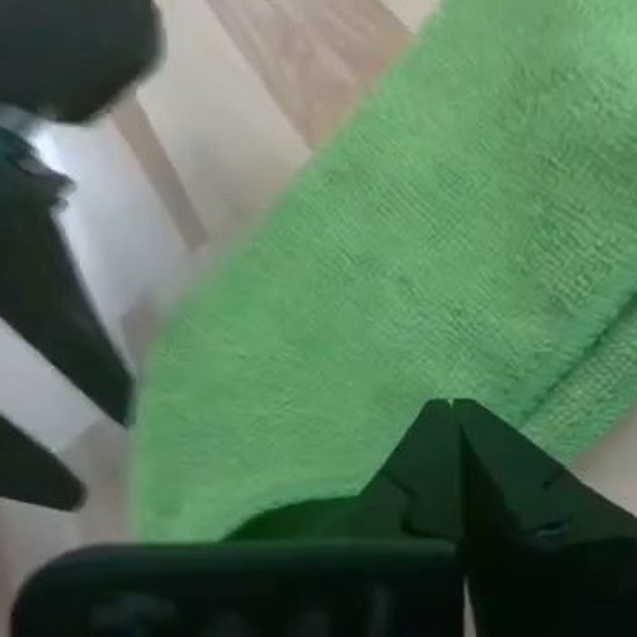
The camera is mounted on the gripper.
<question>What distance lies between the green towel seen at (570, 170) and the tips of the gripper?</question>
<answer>I estimate 6.2 centimetres.</answer>
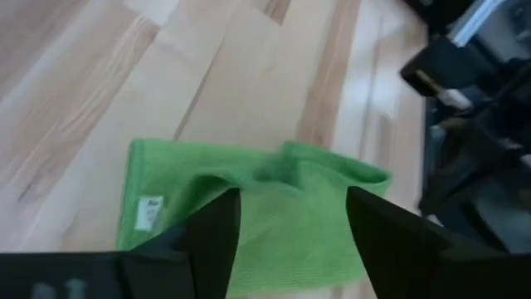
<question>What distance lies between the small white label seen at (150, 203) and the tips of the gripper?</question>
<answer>I estimate 9.8 centimetres.</answer>
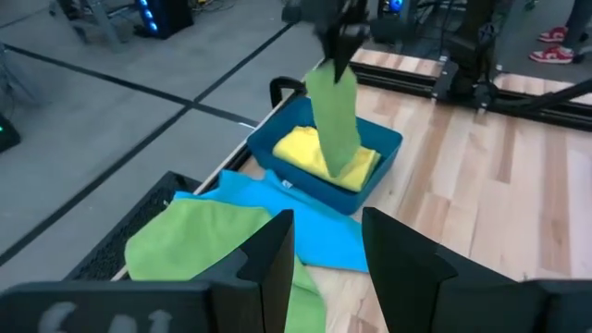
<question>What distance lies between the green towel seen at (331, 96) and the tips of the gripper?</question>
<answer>I estimate 36.9 centimetres.</answer>
